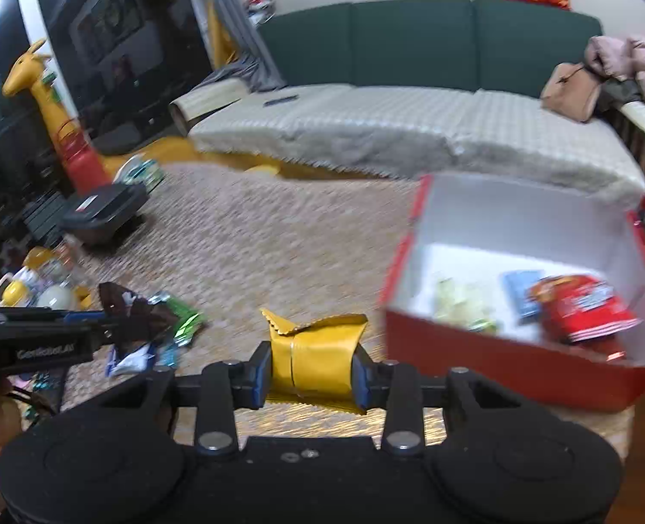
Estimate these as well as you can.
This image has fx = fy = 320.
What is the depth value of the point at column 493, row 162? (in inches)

Estimated at 32.9 inches.

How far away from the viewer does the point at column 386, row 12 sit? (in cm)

About 120.2 centimeters.

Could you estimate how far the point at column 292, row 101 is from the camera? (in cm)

About 139.4 centimeters from the camera.

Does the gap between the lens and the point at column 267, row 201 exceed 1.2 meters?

No.

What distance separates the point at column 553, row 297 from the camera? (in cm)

It's about 26.4 centimeters away.

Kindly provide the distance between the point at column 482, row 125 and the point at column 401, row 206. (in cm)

Around 62.9 centimeters.

